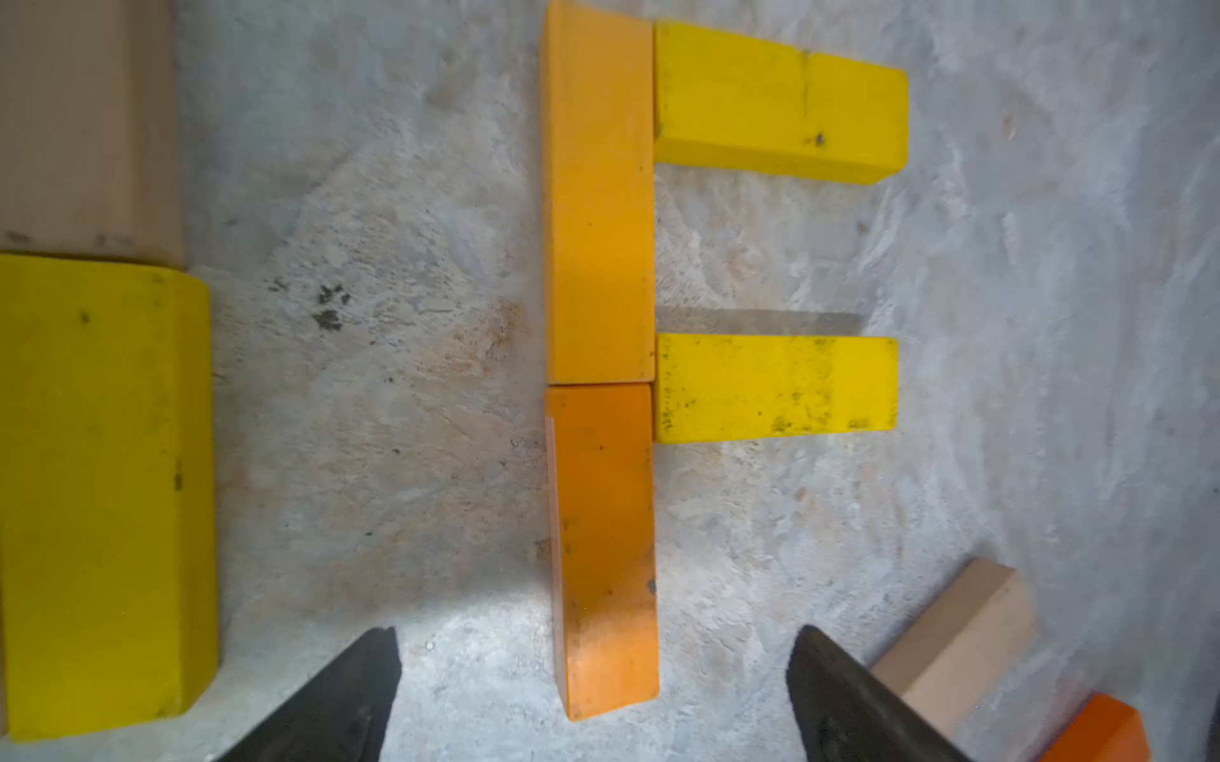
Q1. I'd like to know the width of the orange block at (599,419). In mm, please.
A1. 28 millimeters

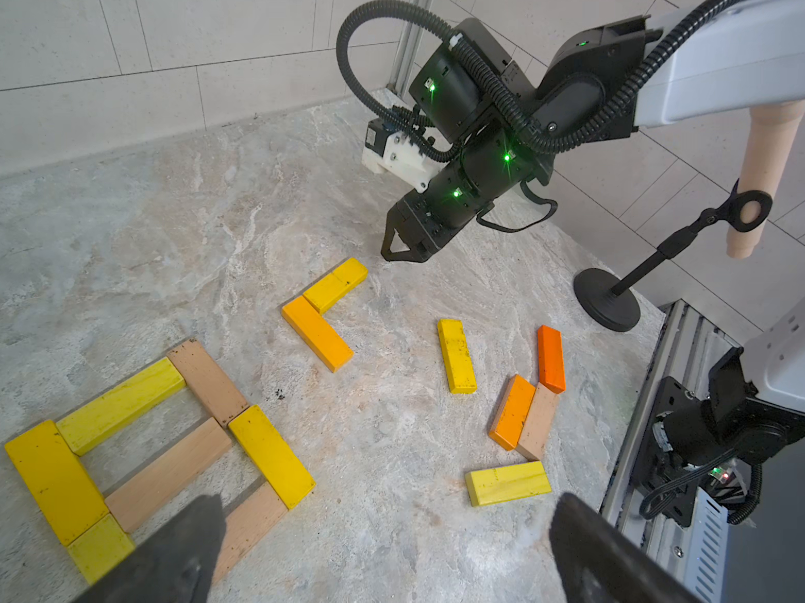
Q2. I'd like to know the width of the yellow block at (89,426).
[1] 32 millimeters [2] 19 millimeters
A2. 1

